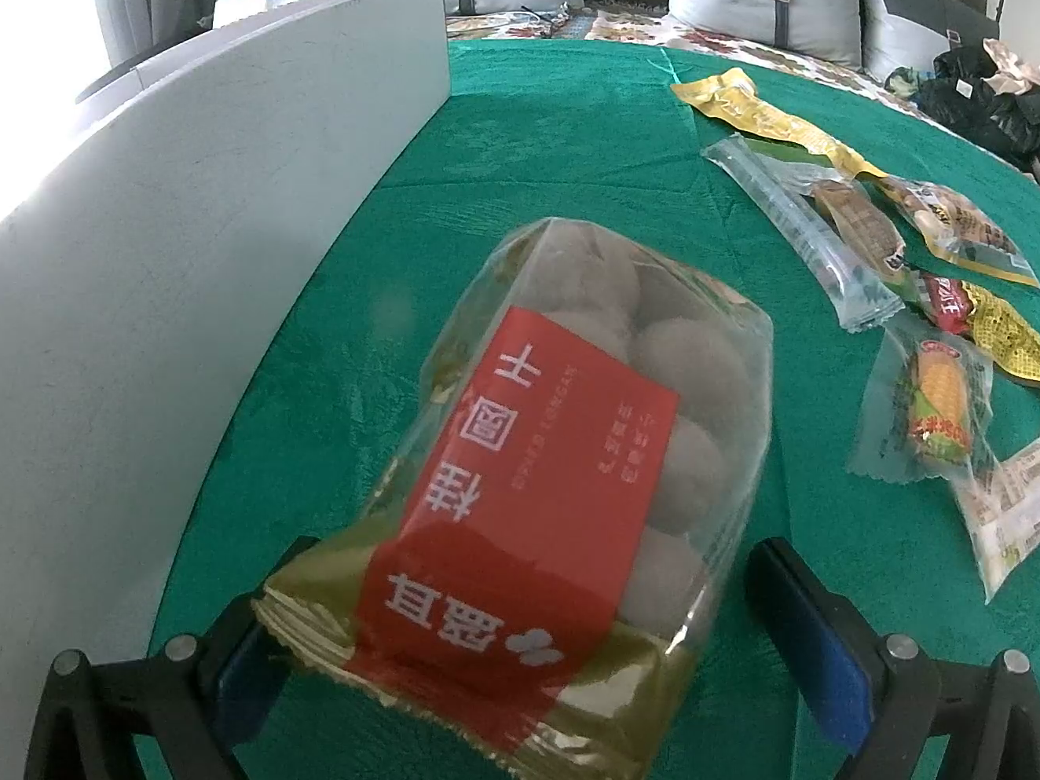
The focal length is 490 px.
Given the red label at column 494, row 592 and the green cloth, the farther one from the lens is the green cloth.
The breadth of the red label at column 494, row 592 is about 0.034 m.
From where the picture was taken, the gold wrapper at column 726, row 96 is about 0.273 m away.
